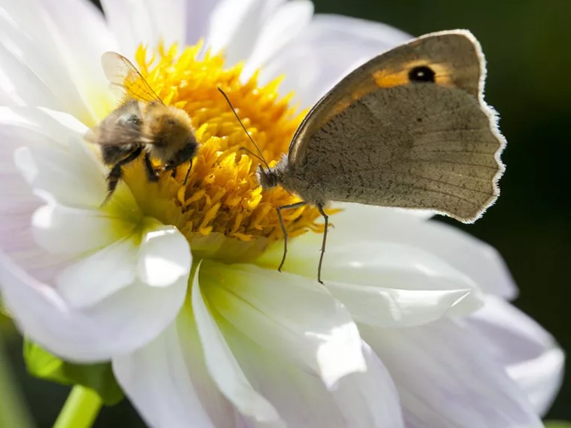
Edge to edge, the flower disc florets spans 0.9 inches.
